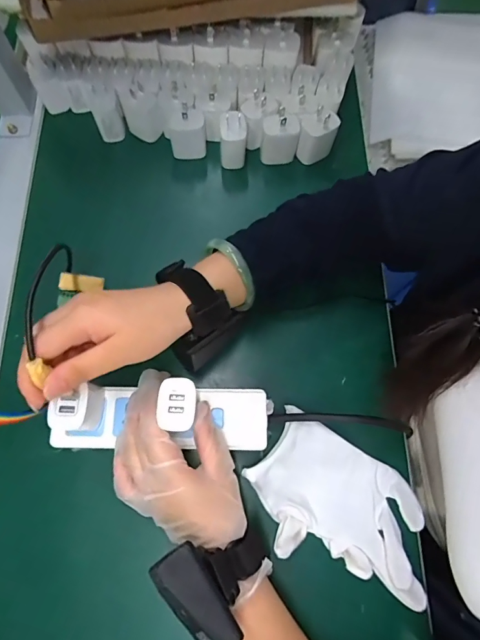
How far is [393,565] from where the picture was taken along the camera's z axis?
0.34 metres

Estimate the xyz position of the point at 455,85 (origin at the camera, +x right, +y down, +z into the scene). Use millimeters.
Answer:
(368, -401, 675)

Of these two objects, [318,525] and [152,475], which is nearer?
[152,475]

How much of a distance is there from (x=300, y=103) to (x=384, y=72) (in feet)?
1.17

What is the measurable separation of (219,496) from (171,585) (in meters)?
0.07

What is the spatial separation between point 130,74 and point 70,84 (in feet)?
0.24

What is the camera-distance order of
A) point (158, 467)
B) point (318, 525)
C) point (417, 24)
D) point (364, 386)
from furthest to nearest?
point (417, 24), point (364, 386), point (318, 525), point (158, 467)

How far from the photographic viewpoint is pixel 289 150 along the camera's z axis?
449mm

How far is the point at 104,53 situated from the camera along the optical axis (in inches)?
17.87

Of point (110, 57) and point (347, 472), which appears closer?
point (347, 472)

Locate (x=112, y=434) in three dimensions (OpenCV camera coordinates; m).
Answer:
(-0.114, 0.101, 0.342)

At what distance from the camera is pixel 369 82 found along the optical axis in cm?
69.1

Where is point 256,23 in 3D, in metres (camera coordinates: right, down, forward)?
(0.018, -0.338, 0.442)

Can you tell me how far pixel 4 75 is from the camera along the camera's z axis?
0.42 metres

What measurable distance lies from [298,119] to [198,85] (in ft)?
0.40

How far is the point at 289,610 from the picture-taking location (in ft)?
1.05

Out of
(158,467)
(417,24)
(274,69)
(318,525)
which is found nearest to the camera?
(158,467)

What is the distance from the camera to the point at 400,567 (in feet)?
1.11

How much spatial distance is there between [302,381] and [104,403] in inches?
7.60

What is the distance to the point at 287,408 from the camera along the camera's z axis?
0.38 metres

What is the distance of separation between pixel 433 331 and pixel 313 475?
0.583 ft

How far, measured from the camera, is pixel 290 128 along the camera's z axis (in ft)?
1.39

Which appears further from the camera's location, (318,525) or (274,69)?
(274,69)
